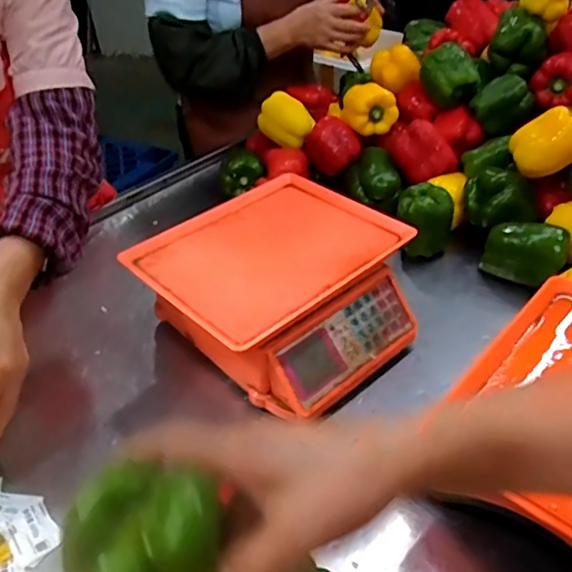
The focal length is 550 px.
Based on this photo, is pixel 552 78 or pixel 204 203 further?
pixel 204 203

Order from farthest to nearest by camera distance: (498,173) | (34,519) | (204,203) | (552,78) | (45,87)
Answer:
1. (204,203)
2. (552,78)
3. (498,173)
4. (45,87)
5. (34,519)

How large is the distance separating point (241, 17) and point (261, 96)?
14.5cm

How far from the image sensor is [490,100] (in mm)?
892

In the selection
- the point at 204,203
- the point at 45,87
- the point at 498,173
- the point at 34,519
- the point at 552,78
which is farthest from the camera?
the point at 204,203

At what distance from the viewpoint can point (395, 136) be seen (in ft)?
3.089

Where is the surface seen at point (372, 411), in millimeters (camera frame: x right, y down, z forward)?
(100, 145, 632)

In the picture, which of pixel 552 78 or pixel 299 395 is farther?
pixel 552 78

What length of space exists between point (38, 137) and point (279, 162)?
41.8cm

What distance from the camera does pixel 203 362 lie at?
0.690 meters

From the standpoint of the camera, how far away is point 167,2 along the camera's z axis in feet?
3.215

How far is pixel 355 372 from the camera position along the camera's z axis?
2.048ft

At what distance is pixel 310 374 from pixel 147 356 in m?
0.232

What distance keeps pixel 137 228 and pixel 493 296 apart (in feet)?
1.932

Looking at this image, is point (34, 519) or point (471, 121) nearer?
point (34, 519)

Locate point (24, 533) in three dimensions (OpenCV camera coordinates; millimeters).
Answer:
(-253, 239, 530)

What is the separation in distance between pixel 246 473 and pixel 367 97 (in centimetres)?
76.1

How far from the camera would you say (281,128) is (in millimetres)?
971

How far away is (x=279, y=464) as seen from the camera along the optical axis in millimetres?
261

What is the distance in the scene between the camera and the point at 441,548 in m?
0.499

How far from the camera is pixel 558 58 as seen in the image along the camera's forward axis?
33.69 inches

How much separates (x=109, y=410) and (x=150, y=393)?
5.4cm

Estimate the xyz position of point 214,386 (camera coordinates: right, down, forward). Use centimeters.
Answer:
(-8.6, 12.1, 65.8)
